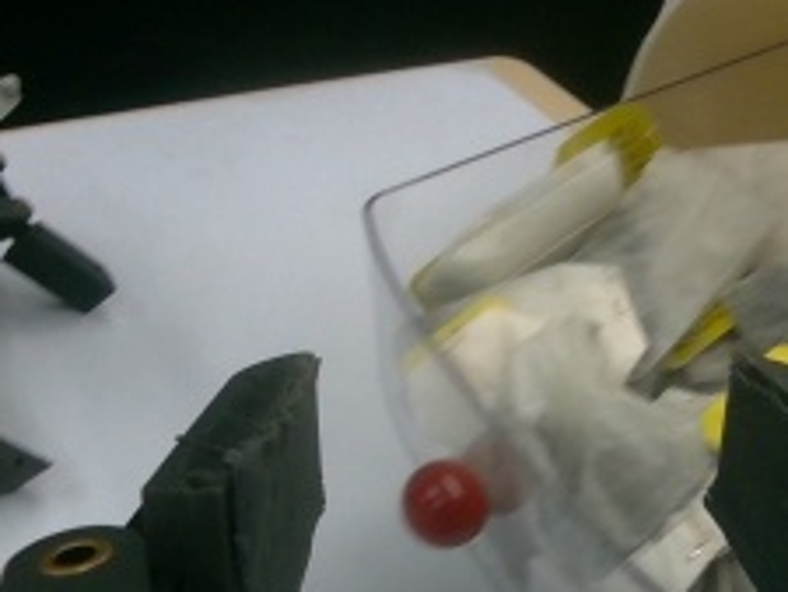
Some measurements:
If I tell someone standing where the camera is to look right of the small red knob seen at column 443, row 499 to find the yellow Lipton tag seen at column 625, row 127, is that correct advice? yes
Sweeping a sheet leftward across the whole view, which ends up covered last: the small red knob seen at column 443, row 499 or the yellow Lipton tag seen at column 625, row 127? the small red knob
